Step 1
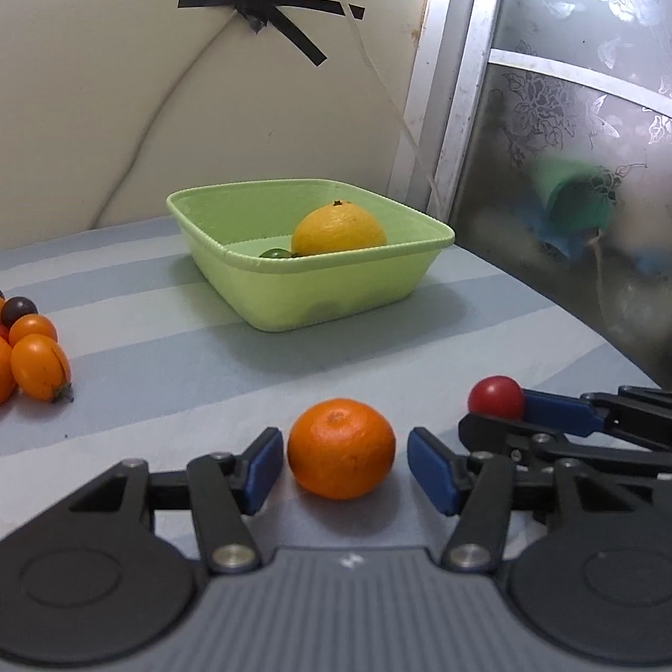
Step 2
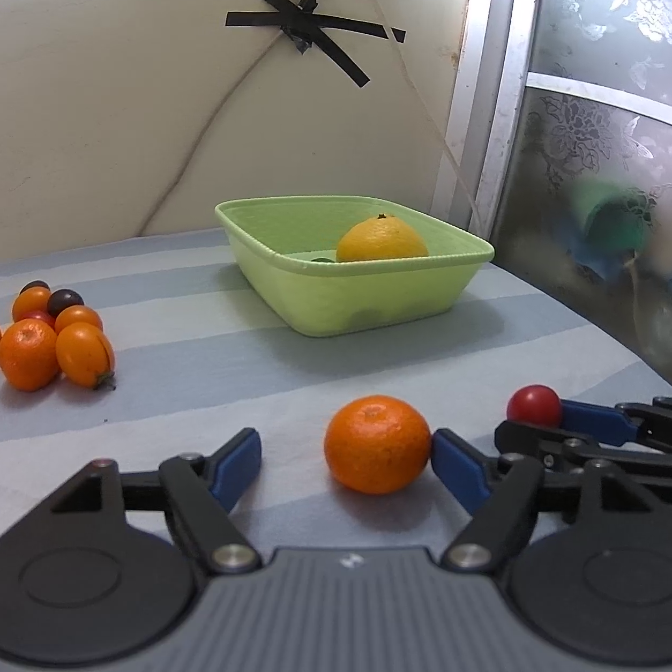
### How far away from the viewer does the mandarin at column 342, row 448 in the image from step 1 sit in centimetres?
13.3

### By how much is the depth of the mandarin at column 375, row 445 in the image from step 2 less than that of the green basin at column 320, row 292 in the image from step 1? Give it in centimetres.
8.3

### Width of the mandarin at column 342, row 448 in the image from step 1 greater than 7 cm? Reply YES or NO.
NO

